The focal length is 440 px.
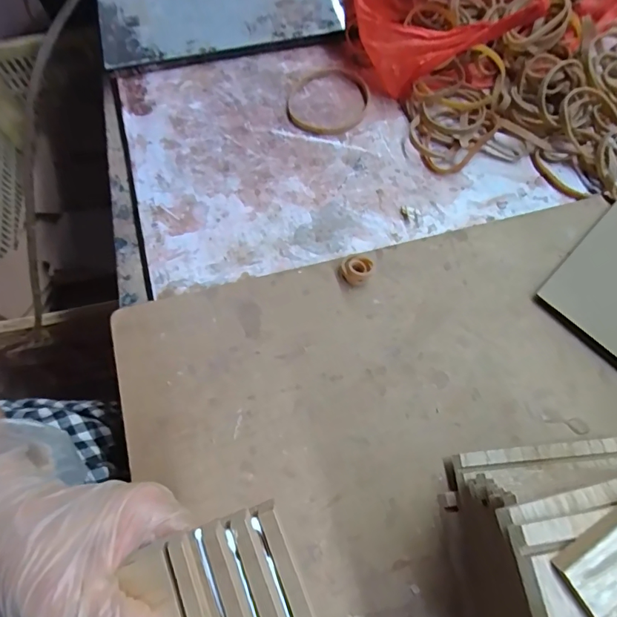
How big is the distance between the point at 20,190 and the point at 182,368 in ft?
2.985

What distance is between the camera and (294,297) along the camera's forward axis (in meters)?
0.305

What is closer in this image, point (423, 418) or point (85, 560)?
point (85, 560)

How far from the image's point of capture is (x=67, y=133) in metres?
1.004

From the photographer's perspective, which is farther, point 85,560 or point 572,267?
point 572,267

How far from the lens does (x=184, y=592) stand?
0.166 meters

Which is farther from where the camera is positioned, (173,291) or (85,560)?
(173,291)

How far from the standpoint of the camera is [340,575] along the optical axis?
251mm

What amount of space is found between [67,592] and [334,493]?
14.6 cm

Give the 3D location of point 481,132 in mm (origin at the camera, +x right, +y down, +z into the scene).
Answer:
(139, -142, 356)

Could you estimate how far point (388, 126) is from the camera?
0.356 metres

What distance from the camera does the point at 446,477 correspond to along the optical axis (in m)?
0.271

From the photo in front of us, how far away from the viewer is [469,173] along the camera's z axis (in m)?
0.347

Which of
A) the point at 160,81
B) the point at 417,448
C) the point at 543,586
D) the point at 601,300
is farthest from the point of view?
the point at 160,81

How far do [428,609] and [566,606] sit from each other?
10.9 cm

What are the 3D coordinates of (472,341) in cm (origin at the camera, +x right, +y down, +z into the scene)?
(11.0, 2.2, 29.8)

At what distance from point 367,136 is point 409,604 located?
322 mm

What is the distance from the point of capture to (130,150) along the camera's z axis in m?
0.352

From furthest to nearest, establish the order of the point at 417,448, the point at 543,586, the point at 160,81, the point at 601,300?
the point at 160,81 > the point at 601,300 > the point at 417,448 > the point at 543,586

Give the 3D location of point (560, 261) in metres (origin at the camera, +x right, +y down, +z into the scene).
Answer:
(0.178, -0.033, 0.312)

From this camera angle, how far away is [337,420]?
27.9 centimetres

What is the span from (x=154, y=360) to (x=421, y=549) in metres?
0.198

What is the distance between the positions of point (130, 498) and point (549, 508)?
0.172m
